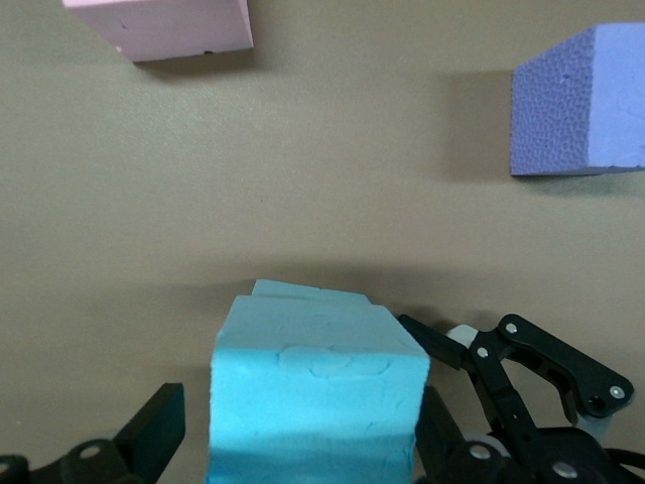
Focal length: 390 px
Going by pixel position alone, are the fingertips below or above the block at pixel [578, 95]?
below
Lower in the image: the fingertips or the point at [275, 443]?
the point at [275, 443]
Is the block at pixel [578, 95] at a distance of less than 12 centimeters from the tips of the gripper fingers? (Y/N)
N
